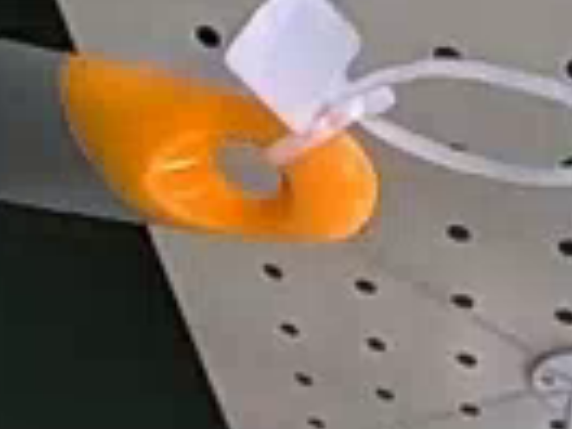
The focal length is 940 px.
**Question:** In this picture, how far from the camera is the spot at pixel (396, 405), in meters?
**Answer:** 0.319 meters.

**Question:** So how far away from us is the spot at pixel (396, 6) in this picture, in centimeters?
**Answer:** 19.7 centimeters.

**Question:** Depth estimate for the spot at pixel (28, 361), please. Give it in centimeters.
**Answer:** 42.7 centimeters.

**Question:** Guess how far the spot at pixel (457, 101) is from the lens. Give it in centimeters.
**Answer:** 21.1 centimeters.

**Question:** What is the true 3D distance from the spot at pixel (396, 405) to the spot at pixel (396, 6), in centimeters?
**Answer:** 16.4 centimeters.

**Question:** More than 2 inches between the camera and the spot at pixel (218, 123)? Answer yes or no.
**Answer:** Yes.

